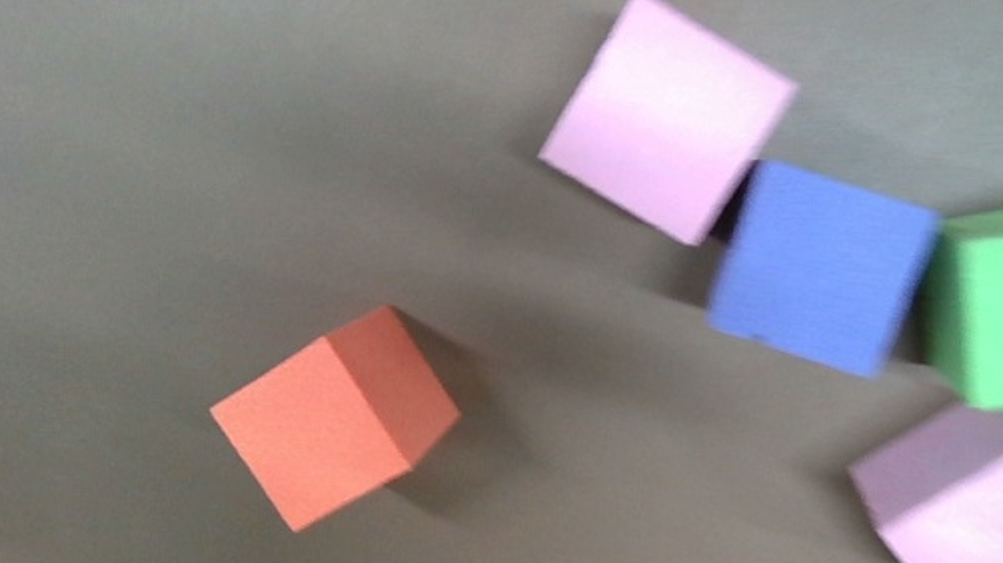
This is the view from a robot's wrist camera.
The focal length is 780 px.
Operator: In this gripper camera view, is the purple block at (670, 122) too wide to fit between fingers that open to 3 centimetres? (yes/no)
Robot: yes
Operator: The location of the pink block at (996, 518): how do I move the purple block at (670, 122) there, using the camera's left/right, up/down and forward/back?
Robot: 11.4 centimetres right; 13.4 centimetres down; 1.1 centimetres forward
